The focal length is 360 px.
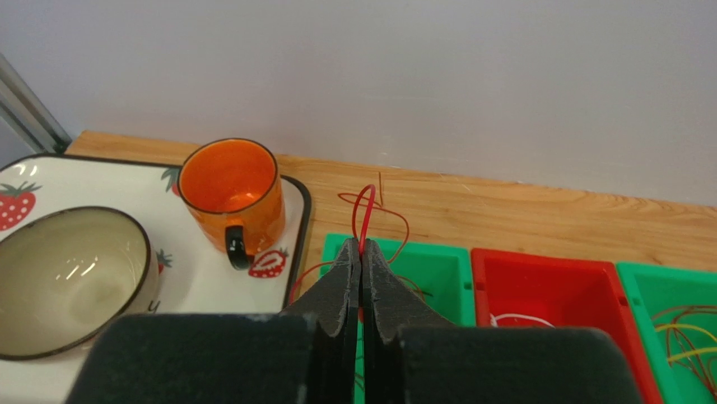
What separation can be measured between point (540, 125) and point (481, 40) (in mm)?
120

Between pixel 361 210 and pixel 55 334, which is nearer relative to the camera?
pixel 55 334

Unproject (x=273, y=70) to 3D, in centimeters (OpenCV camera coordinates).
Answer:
(-9.1, -13.5, 36.3)

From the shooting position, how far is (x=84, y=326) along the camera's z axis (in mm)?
312

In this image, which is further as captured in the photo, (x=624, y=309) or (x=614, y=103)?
(x=614, y=103)

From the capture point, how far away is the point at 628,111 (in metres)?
0.351

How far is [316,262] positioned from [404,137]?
0.557 feet

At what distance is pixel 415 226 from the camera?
1.328 feet

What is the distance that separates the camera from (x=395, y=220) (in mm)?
409

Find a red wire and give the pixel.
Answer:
(364, 202)

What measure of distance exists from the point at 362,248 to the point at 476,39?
0.259 m

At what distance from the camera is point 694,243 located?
16.09 inches

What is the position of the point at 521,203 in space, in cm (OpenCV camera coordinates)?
(18.8, -0.2, 43.1)

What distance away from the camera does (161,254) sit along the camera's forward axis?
0.367 meters

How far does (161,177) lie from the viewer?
41.6 cm

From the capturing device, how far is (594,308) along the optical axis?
302 mm

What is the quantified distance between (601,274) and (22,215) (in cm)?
56.8

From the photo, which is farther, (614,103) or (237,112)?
(237,112)
